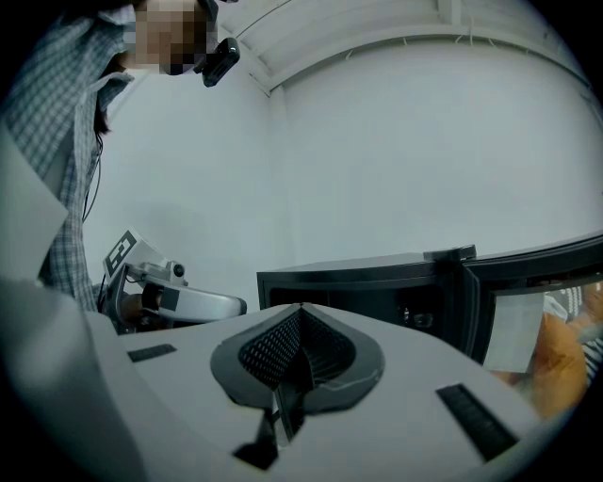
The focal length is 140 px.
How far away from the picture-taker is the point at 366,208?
0.658m

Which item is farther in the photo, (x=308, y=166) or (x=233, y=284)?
(x=308, y=166)

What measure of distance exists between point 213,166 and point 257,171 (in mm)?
297

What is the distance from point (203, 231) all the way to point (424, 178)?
1034 millimetres

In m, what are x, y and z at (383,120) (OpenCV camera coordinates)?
(0.477, -0.665, 0.620)

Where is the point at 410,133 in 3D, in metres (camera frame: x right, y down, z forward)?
(0.582, -0.551, 0.550)

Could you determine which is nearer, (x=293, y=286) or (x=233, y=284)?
(x=293, y=286)

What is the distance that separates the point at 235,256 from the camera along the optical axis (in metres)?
0.647

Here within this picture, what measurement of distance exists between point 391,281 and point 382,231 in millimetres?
508

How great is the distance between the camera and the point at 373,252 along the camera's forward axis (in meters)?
0.630

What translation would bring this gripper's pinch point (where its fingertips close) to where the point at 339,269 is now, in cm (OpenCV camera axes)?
(7.1, 0.2, 12.1)

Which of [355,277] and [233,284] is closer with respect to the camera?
[355,277]

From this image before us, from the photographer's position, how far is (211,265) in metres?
0.547

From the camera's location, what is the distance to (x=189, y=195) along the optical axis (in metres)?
0.510

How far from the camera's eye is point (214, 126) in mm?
625

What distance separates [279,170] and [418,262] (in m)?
0.948

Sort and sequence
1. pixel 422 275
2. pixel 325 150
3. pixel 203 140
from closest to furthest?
pixel 422 275, pixel 203 140, pixel 325 150

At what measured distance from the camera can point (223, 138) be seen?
67.3 cm

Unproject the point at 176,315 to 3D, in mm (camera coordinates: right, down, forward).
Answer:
(-102, 65, 86)

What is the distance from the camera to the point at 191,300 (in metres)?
0.098

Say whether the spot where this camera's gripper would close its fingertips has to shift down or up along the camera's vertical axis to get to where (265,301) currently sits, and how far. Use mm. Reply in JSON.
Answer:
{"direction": "down", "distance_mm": 87}

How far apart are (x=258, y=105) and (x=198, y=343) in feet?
4.989

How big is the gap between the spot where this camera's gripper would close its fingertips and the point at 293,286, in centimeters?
15.8

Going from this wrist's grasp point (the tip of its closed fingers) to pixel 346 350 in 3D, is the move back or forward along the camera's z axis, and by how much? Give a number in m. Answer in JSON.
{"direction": "back", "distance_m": 0.047}

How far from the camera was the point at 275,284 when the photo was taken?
0.279 meters

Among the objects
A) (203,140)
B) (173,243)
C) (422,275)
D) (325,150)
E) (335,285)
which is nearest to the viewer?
(422,275)

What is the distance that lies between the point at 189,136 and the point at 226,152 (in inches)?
8.48
